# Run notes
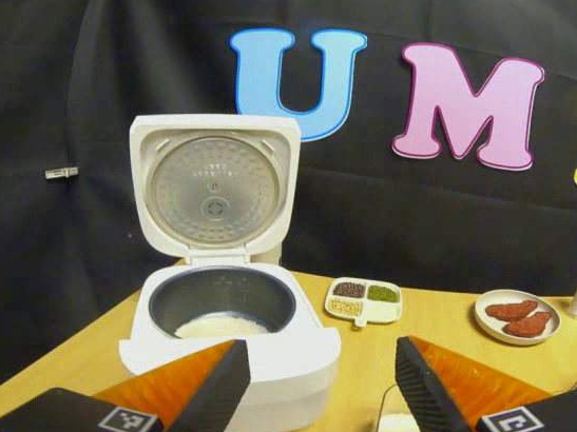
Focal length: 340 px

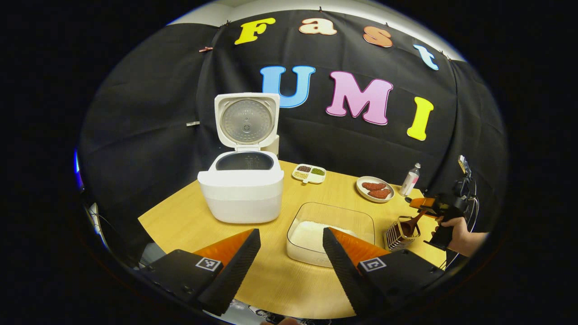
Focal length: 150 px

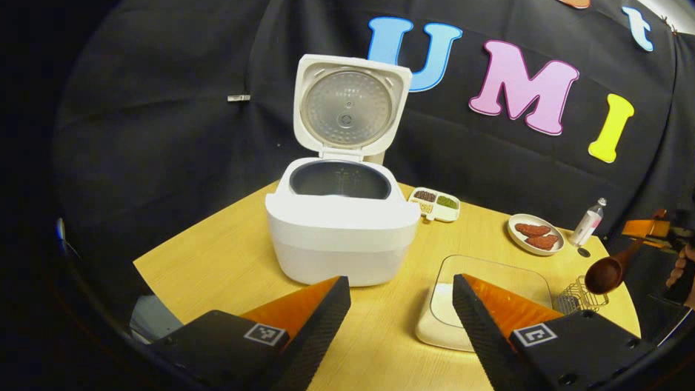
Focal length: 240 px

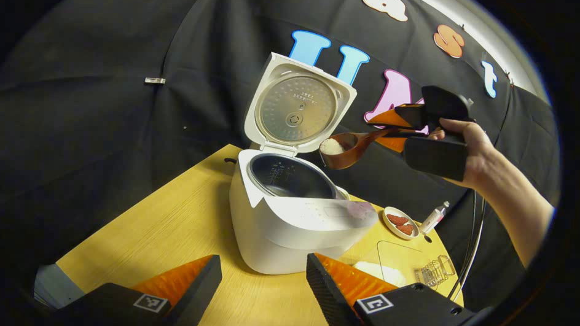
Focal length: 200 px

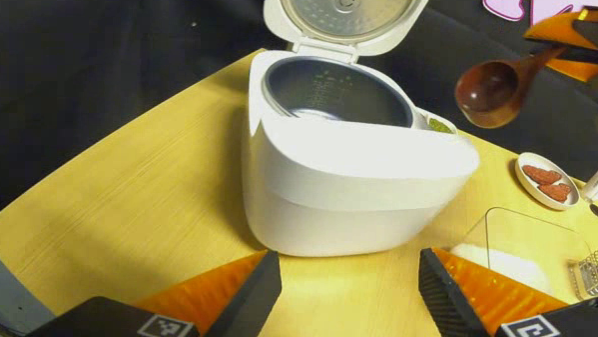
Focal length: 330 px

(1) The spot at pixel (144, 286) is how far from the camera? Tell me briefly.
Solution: Estimated at 292 millimeters.
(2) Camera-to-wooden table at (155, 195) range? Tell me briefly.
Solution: About 387 millimeters.
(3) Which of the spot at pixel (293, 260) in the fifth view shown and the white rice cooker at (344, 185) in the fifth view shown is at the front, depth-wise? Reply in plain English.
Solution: The white rice cooker at (344, 185) in the fifth view shown.
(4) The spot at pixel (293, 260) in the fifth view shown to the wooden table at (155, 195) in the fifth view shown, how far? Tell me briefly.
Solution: Somewhere around 195 millimeters.
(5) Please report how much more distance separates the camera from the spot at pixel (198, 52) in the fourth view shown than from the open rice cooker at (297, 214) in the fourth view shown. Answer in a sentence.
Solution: I'd say 419 millimeters.
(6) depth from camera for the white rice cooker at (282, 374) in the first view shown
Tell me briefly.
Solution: Around 278 millimeters.
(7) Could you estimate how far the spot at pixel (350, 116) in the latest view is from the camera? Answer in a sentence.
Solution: The camera is 519 millimeters from the spot at pixel (350, 116) in the latest view.
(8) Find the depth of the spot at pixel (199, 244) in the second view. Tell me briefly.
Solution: 295 millimeters or so.
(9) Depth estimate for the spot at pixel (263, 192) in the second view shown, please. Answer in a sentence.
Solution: The depth is 330 millimeters.
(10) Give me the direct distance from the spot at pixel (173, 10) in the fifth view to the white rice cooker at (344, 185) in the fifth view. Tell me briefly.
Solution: ~844 millimeters
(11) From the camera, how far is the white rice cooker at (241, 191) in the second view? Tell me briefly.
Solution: Close to 316 millimeters.
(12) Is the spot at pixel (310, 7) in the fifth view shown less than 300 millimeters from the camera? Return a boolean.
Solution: false
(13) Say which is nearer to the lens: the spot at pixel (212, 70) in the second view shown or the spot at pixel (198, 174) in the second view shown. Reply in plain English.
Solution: Closer: the spot at pixel (198, 174) in the second view shown
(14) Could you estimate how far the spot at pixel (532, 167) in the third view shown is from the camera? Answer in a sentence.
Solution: That's 649 millimeters.
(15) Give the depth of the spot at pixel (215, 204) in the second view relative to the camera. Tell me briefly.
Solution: Estimated at 328 millimeters.
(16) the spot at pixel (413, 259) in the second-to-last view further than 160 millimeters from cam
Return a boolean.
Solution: true
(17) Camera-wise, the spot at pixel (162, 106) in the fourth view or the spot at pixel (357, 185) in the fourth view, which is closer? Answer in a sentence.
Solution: The closer one is the spot at pixel (162, 106) in the fourth view.
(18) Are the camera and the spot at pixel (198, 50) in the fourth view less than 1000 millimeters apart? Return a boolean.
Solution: true
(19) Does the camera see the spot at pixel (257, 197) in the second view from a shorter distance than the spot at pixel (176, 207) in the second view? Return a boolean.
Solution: true
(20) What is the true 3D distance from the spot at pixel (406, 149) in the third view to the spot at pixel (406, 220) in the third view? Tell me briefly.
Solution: Approximately 576 millimeters.
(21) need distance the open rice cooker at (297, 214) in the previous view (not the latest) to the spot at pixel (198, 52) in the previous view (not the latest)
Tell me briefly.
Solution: Just about 861 millimeters.
